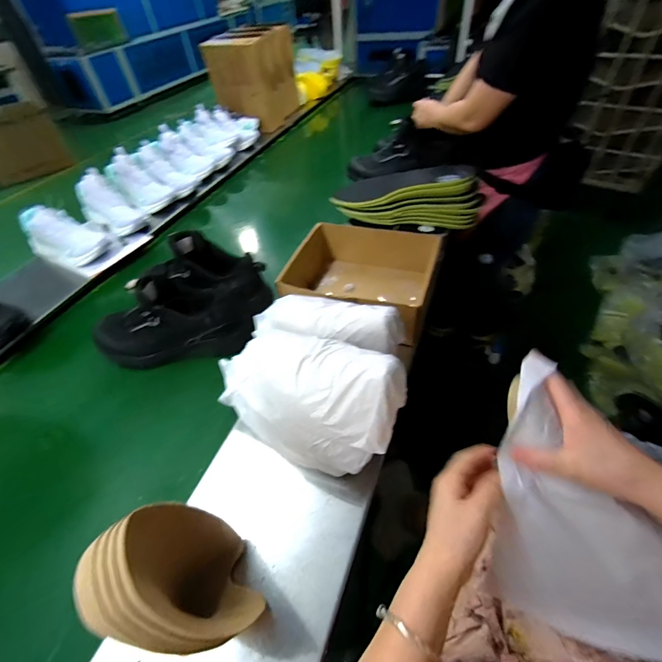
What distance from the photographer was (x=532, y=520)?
1.080ft

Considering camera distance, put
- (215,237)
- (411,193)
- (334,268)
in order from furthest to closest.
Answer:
(215,237)
(334,268)
(411,193)

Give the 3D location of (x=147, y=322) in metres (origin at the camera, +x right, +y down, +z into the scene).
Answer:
(-0.327, -0.014, 0.594)

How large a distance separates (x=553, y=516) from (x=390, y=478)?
2.206 ft

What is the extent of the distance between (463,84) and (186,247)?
0.84m

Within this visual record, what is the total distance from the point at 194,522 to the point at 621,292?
1.75m

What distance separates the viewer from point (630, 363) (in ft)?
3.73

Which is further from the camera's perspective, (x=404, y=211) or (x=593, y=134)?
(x=593, y=134)

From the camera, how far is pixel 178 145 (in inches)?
41.39

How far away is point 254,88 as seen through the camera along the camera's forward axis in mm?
1245

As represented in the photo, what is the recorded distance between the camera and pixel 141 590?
305mm

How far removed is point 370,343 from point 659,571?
1.126ft

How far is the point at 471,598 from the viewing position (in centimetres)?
48.1

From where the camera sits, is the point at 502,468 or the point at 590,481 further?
the point at 502,468

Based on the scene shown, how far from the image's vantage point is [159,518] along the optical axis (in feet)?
1.14

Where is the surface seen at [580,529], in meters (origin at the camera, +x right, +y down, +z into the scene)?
(0.239, 0.191, 0.321)

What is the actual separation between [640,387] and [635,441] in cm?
49.8

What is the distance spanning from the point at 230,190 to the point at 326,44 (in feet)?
4.74

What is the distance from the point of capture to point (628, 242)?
1.41 meters

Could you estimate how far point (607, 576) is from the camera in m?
0.31

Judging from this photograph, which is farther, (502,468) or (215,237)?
(215,237)

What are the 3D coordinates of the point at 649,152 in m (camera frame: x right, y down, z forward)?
(1.533, -0.863, 1.609)

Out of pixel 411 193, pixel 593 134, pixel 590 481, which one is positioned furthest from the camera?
pixel 593 134
